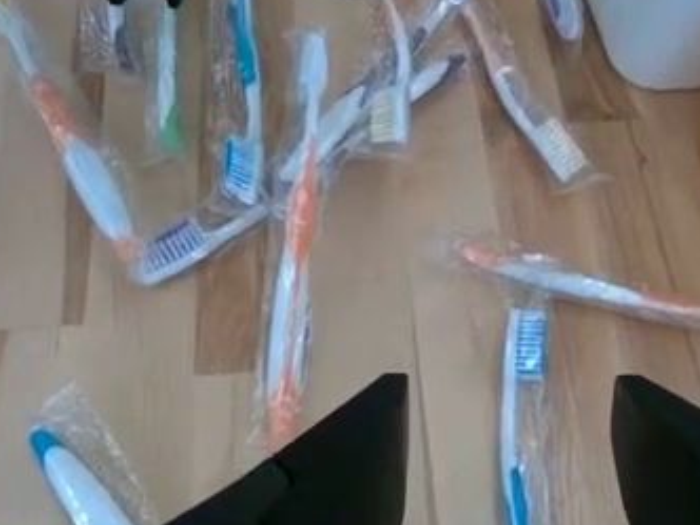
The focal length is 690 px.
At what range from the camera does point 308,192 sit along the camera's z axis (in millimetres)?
295

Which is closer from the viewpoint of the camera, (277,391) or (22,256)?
(277,391)

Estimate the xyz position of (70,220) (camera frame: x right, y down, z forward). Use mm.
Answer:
(-118, -18, 312)

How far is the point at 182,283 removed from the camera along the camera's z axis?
0.980 feet

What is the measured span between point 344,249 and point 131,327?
0.092 meters

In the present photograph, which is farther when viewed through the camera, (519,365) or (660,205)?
(660,205)

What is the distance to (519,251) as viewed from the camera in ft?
0.980

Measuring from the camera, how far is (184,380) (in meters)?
0.280

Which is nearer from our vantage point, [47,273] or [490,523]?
[490,523]

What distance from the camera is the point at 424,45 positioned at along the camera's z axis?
0.338 m

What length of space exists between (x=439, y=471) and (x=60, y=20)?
0.283 meters

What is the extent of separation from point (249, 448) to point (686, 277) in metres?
0.204

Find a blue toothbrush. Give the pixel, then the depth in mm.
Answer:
(515, 439), 266 mm

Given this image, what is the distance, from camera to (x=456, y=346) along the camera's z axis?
0.284 m

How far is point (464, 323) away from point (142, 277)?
133mm

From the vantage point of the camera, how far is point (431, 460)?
26.4 centimetres

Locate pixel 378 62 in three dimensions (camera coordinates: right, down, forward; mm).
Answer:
(15, -95, 329)

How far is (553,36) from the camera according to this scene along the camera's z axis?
1.168ft
